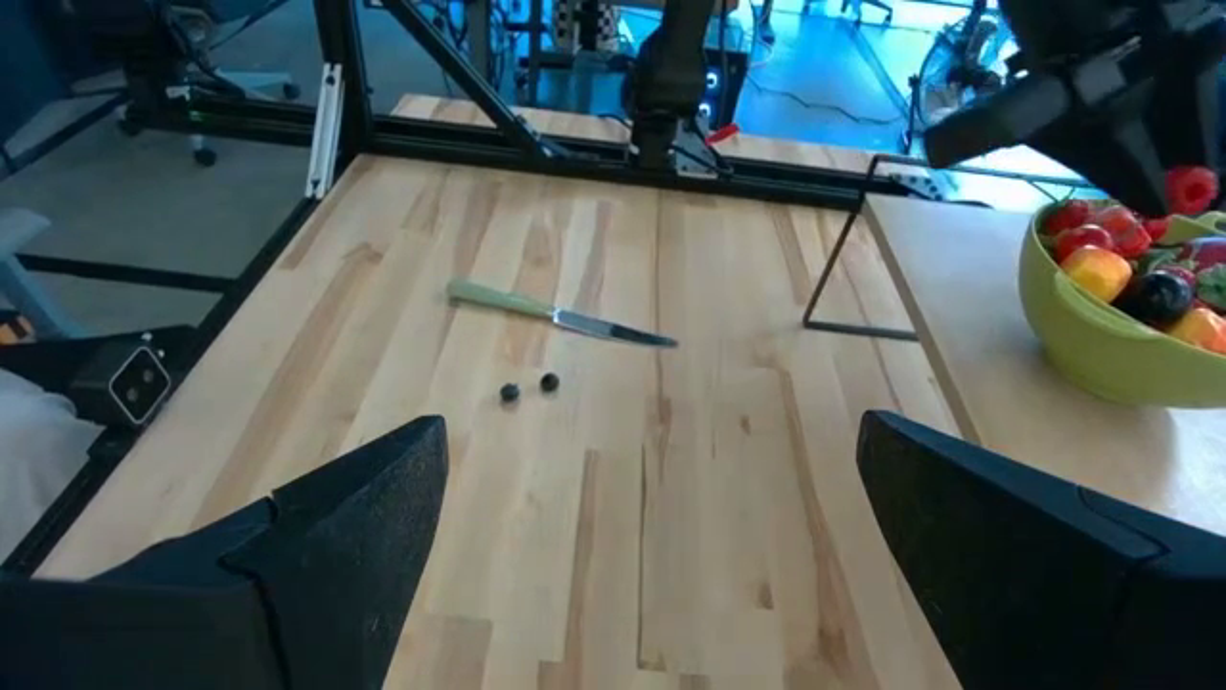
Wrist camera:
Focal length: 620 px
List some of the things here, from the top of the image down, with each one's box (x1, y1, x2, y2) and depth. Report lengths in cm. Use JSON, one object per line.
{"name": "green bowl", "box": [1019, 205, 1226, 408], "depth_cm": 30.6}
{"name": "knife with green handle", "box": [446, 278, 678, 347], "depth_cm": 58.6}

